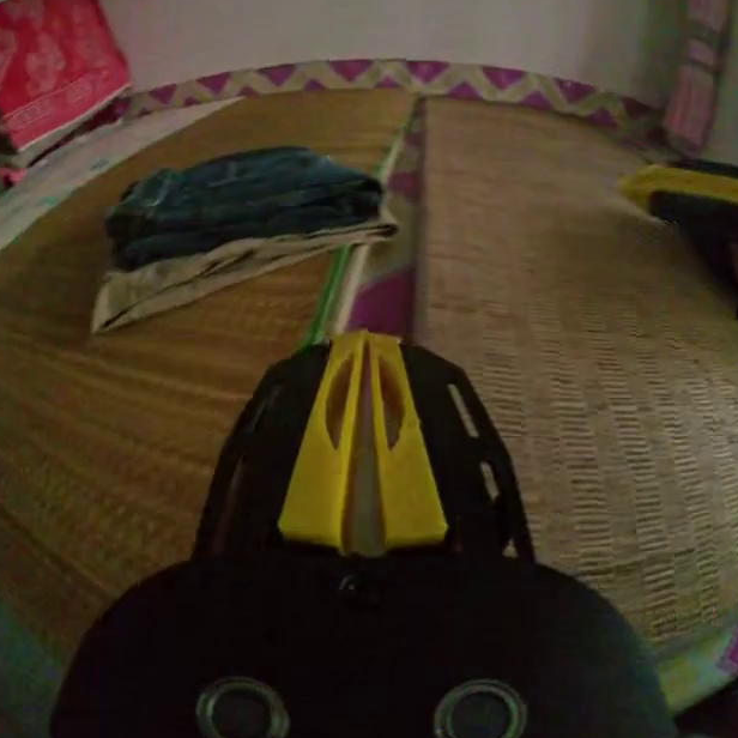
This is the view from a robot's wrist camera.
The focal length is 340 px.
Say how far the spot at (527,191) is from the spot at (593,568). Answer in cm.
67 centimeters
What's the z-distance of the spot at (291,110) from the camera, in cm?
Roughly 102 centimeters from the viewpoint.
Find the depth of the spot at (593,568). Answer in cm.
Looks like 21 centimeters.
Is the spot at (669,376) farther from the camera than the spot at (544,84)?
No
